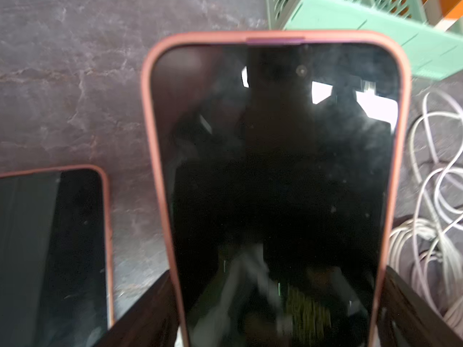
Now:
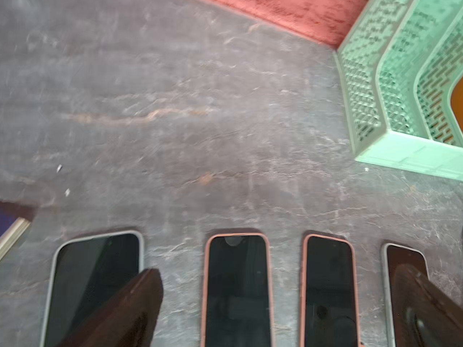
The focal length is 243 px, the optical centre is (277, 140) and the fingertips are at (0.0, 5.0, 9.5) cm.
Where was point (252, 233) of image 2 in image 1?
[83, 164]
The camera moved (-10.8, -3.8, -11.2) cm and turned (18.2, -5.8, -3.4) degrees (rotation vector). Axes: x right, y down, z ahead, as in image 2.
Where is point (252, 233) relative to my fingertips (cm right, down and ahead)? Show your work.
Match in image 1: (83, 164)
Lens distortion: small
Corrected for the turn = (83, 164) rotated by (-18.2, 5.8, 3.4) degrees = (105, 231)
Parallax in x = 105 − 252 = -147 px
Pixels from centre = 105 − 277 = -172 px
Depth = (focal length × move right − pixels from centre × move ahead) ÷ parallax = (243 × (-10.8) − (-172) × (-11.2)) ÷ (-147) = (-2624.4 − 1926.4) ÷ (-147) = -4550.8 ÷ (-147) = 31.0 cm
Right of the camera ≈ -3.2 cm
Down from the camera ≈ 11.1 cm
Offset = (right, down, depth) − fingertips = (-3.2, 11.1, 31.0) − (0.0, 5.0, 9.5) = (-3.2, 6.1, 21.5) cm
Between the fingers? no
